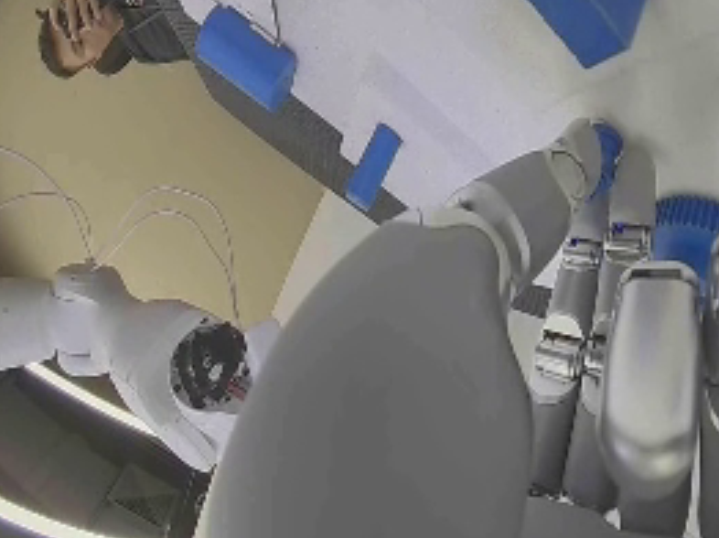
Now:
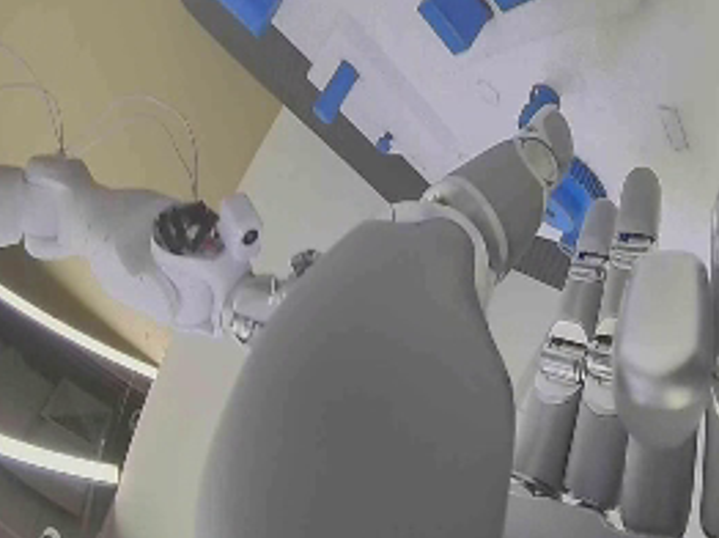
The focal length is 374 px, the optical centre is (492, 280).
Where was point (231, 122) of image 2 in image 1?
[277, 206]
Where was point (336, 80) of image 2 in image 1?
[373, 150]
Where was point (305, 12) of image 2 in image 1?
[326, 67]
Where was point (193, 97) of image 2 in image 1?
[236, 186]
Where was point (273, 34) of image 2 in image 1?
[293, 106]
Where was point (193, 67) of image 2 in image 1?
[233, 156]
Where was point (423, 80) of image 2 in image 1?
[496, 134]
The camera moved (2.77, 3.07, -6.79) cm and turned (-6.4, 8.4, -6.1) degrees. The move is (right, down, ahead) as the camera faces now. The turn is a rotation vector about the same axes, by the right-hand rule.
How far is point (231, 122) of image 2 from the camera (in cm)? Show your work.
Same point in image 1: (277, 206)
Lens distortion: too large to triangulate
Estimated depth ≈ 147.6 cm
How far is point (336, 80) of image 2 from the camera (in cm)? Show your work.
Same point in image 1: (373, 150)
Lens distortion: too large to triangulate
Estimated depth ≈ 23.5 cm
